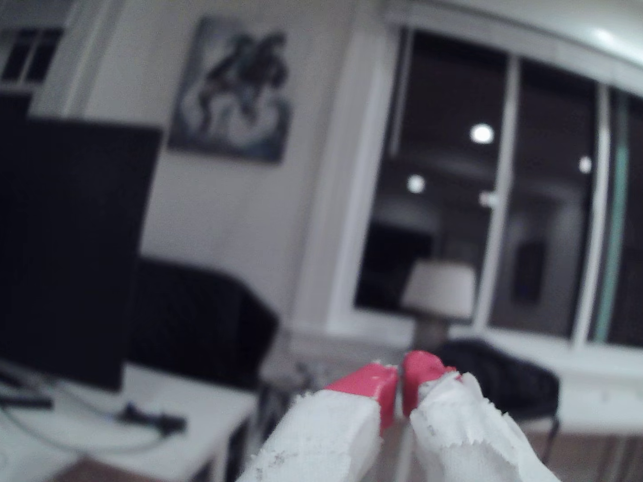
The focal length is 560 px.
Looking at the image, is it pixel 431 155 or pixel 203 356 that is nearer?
pixel 203 356

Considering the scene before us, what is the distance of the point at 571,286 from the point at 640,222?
234 mm

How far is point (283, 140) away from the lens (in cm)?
100.1

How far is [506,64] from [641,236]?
0.48 m

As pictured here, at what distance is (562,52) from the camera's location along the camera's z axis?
40.15 inches

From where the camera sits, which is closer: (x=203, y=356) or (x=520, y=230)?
(x=203, y=356)

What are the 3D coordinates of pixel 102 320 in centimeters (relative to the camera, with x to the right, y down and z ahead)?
(-21.7, 7.7, 49.9)

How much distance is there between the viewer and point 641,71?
101.0 cm

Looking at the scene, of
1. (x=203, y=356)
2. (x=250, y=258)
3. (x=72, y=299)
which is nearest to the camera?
(x=72, y=299)

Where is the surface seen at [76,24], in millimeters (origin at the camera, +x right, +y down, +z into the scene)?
(-548, -480, 1003)

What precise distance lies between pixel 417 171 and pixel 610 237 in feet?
1.46

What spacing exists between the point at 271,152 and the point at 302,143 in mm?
59

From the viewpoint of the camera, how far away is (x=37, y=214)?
1.654 ft

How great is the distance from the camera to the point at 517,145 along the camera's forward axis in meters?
1.04

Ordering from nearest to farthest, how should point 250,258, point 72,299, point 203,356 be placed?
point 72,299, point 203,356, point 250,258

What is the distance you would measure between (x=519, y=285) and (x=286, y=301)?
0.45m

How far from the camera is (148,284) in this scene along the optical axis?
836 mm

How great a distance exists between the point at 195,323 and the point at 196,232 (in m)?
0.22

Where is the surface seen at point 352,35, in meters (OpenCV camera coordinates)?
(0.057, -0.403, 1.008)

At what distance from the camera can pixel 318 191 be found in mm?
999

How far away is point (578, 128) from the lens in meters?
1.05

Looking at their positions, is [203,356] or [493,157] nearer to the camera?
[203,356]

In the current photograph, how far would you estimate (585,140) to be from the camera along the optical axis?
104.4 cm
